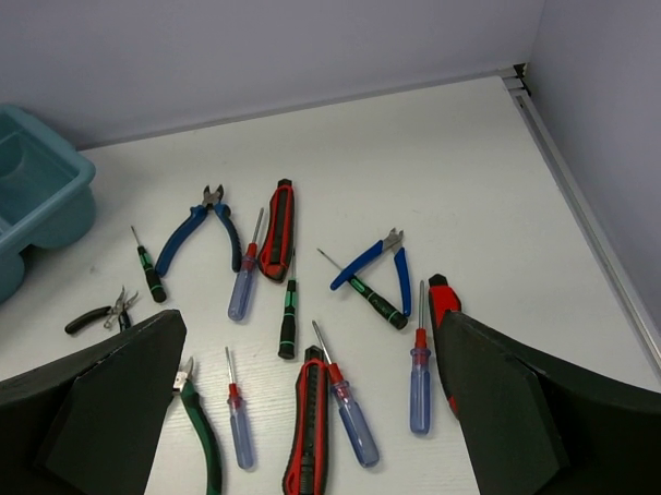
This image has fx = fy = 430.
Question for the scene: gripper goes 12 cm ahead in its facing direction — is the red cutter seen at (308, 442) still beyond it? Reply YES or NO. NO
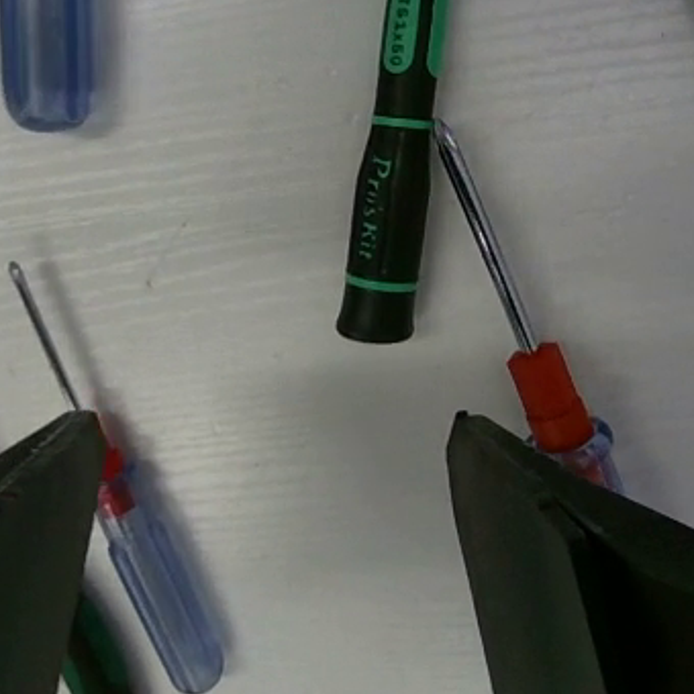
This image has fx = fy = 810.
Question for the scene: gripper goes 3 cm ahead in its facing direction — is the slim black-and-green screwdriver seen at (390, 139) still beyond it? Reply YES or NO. YES
